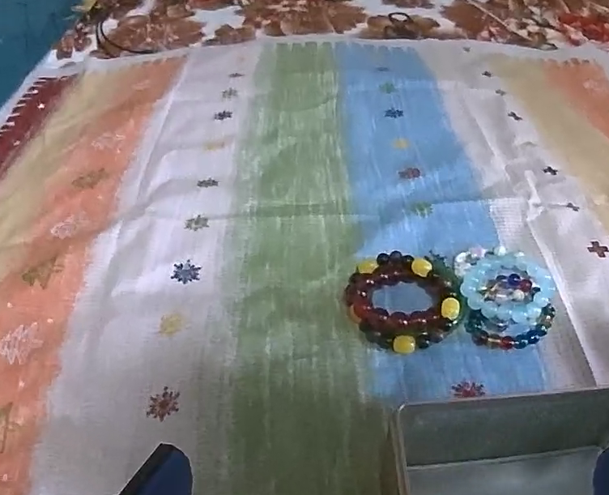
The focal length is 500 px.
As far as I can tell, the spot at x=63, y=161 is 0.507 meters from the camera.
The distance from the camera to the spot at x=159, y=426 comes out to 0.270 meters.
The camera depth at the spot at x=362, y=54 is 0.659 meters.
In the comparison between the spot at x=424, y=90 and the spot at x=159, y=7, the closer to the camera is the spot at x=424, y=90.
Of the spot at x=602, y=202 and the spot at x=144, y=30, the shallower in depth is the spot at x=602, y=202.
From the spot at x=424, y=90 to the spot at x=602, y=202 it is 0.261 meters.
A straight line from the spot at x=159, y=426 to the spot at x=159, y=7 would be 0.801 meters long.
